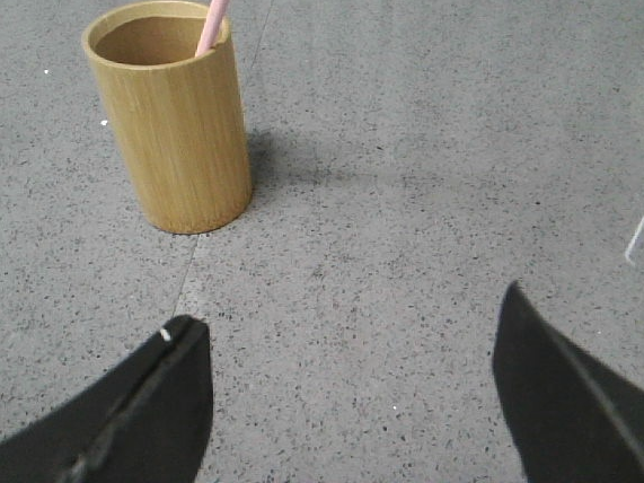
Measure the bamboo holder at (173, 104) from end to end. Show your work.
Actual span: about 15.0 cm
Opposite edges: (144, 1), (222, 225)
Span in pixels = sqrt((222 - 144)^2 + (225 - 1)^2) = 237 px
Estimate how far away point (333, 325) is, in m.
0.330
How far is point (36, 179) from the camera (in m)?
0.423
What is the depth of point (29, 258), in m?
0.368
